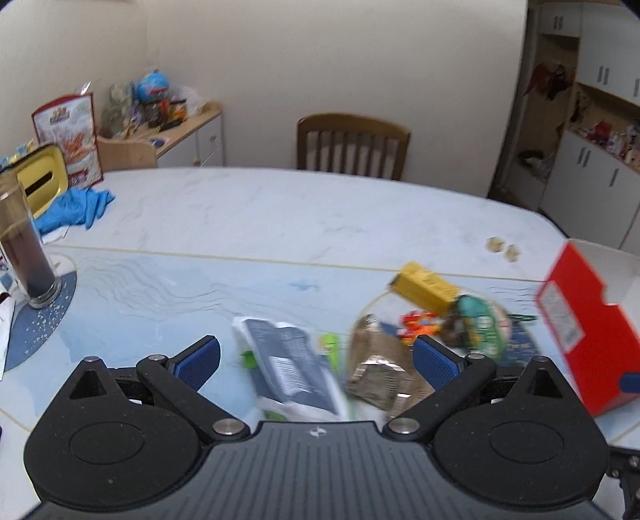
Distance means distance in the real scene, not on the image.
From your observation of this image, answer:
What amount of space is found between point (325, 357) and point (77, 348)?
0.899 feet

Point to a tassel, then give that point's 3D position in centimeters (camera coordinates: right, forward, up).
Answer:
[482, 324], at (16.4, 26.0, -5.7)

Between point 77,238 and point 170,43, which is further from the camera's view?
point 170,43

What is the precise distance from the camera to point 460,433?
0.05m

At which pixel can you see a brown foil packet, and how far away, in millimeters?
[380, 364], 217 millimeters

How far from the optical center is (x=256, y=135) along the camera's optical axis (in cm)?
118.2

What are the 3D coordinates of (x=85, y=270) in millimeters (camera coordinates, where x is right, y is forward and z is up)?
(-335, 340, -5)

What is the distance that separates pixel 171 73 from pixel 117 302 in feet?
3.79

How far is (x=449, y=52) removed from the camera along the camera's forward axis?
3.029ft

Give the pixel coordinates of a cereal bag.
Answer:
[68, 136]

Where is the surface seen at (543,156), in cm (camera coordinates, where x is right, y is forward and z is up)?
(227.8, 221.5, 110.8)

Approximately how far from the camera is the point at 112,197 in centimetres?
49.7

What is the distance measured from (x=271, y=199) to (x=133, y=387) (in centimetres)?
46.4

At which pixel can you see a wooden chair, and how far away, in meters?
(352, 146), 1.180 meters

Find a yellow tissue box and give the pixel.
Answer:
(40, 180)

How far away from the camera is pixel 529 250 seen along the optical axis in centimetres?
46.8

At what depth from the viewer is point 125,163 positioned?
617 mm

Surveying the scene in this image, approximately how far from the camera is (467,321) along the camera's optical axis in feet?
0.89

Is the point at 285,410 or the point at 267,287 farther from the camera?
the point at 267,287

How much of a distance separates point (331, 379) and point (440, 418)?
6.57 inches

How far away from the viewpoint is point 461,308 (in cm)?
27.7

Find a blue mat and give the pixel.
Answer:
(44, 320)
